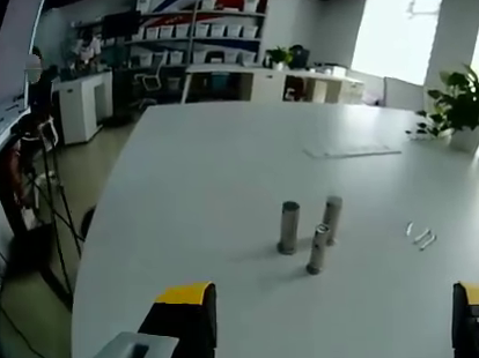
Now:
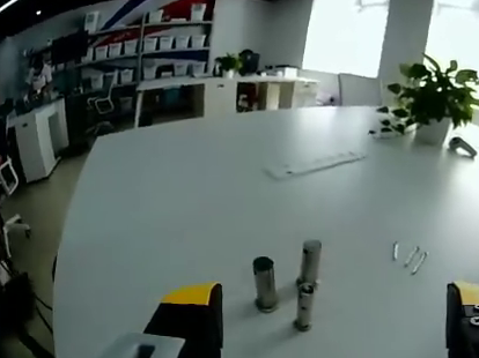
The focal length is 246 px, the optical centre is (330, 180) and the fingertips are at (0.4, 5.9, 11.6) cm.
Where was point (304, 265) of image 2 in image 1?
[326, 215]
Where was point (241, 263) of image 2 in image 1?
[269, 219]
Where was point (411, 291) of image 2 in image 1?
[416, 263]
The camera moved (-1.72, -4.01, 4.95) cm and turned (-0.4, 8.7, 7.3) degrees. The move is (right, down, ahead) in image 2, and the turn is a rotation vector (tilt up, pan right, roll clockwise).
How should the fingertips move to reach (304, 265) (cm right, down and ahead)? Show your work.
Match in image 1: (326, 215)
Lens distortion: small
Corrected for the turn = (326, 215) rotated by (0.4, -8.7, -7.3) degrees = (293, 216)
Shift in y = 216 − 265 = -49 px
Pixels from centre = 216 − 180 = 36 px
Depth = (focal length × move down − pixels from centre × move ahead) ÷ shift = (246 × (-4.01) − 36 × 4.95) ÷ (-49) = (-986.46 − 178.2) ÷ (-49) = -1164.66 ÷ (-49) = 23.8 cm
Right of the camera ≈ -2.5 cm
Down from the camera ≈ 8.5 cm
Offset = (right, down, depth) − fingertips = (-2.5, 8.5, 23.8) − (0.4, 5.9, 11.6) = (-2.9, 2.6, 12.2) cm
Is that point where the fingertips would close? no
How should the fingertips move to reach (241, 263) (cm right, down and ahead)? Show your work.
Match in image 1: (269, 219)
Lens distortion: too large to triangulate
Depth by eye ≈ 27.7 cm
Right of the camera ≈ -11.0 cm
Down from the camera ≈ 10.3 cm
Offset = (right, down, depth) − fingertips = (-11.0, 10.3, 27.7) − (0.4, 5.9, 11.6) = (-11.4, 4.4, 16.1) cm
Is that point where the fingertips would close? no
